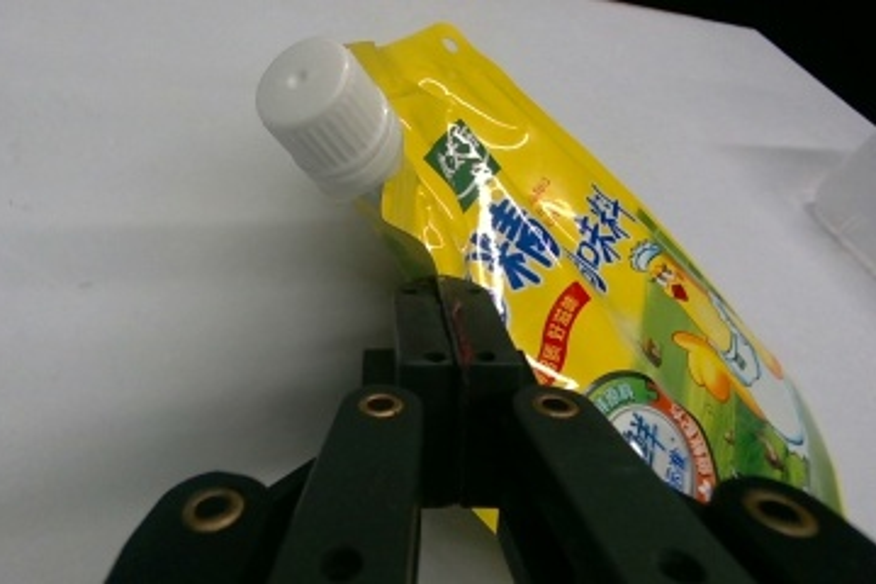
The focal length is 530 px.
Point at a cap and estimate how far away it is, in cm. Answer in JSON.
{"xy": [327, 115], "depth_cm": 9.8}
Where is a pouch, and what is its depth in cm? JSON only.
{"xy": [602, 278], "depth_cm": 14.0}
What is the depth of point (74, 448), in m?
0.12
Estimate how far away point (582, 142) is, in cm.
27.2
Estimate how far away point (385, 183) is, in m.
0.12
